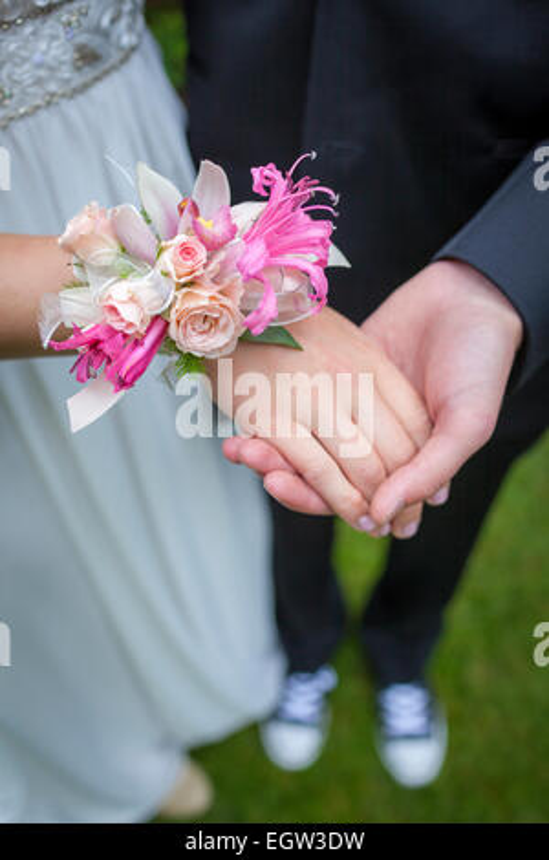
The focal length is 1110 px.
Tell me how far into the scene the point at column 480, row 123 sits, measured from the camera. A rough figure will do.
727 mm

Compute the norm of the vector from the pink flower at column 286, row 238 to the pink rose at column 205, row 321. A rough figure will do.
63 mm

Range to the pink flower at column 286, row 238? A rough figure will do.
611 mm

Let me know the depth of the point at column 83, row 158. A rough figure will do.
717 mm

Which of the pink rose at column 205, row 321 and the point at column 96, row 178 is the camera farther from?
The point at column 96, row 178

